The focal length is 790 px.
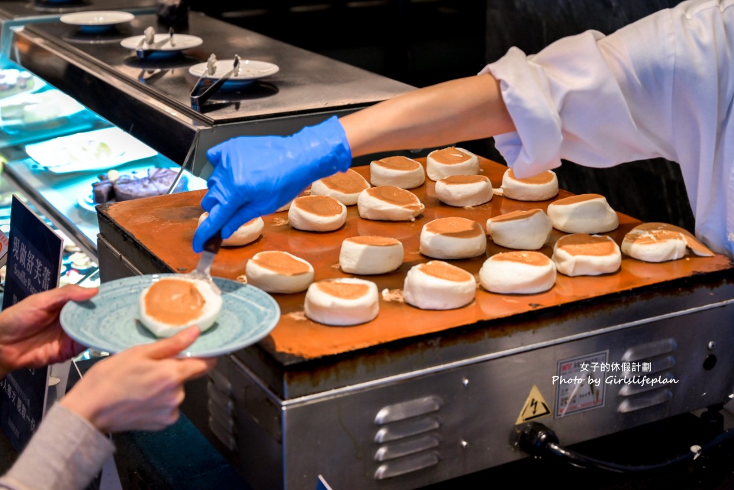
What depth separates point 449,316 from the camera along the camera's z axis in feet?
4.78

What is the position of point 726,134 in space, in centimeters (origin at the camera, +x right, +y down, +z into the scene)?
(79, -24, 172)

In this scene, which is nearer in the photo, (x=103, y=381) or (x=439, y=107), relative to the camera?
(x=103, y=381)

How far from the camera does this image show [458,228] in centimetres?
178

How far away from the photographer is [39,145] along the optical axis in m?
3.30

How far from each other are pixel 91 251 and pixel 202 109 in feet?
2.07

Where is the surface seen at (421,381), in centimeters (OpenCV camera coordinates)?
(10, 24, 139)

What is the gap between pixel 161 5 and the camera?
377cm

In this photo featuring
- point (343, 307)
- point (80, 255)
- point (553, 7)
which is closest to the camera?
point (343, 307)

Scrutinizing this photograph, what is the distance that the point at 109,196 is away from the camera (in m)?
2.84

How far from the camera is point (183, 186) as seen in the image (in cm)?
221

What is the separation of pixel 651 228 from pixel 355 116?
725 mm

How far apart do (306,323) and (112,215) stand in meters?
0.76

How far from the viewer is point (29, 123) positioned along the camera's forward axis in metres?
3.41

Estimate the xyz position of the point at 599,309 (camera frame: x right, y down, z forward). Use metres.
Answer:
(0.45, 0.13, 1.54)

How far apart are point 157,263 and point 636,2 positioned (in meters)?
2.79

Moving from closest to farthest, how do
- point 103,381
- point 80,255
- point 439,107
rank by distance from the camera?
point 103,381 → point 439,107 → point 80,255

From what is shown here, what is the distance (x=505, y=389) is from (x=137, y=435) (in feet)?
2.94

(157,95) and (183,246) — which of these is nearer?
(183,246)

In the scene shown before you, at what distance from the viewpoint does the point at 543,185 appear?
6.79 feet

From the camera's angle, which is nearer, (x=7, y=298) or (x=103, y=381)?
(x=103, y=381)

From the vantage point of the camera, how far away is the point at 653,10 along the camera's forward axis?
11.5ft

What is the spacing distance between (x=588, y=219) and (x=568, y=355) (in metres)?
0.45
